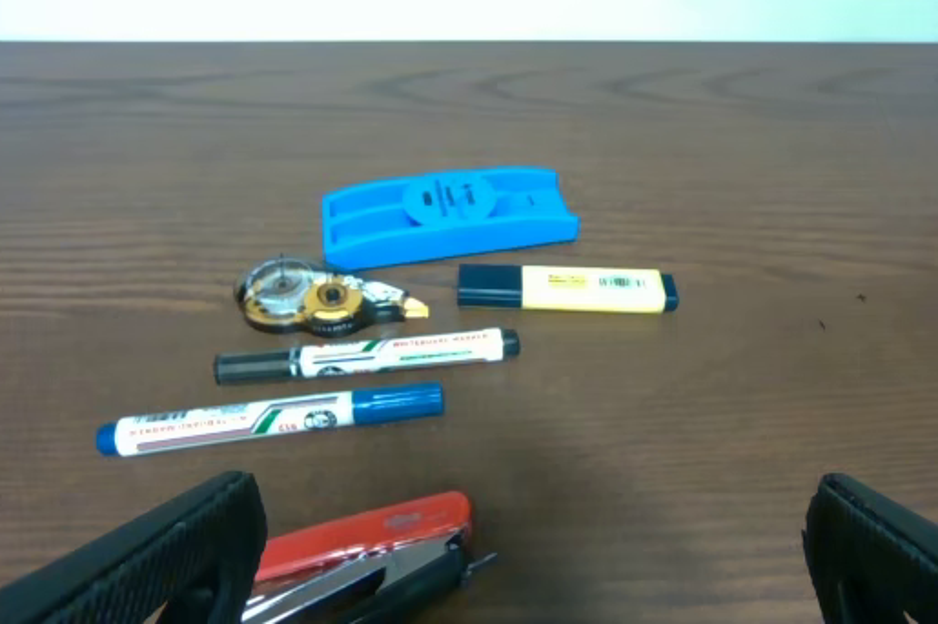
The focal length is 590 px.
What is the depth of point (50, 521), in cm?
22.4
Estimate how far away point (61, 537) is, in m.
0.22
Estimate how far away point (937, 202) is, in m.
0.41
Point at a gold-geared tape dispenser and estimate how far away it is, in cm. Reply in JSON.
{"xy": [294, 297], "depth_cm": 30.0}
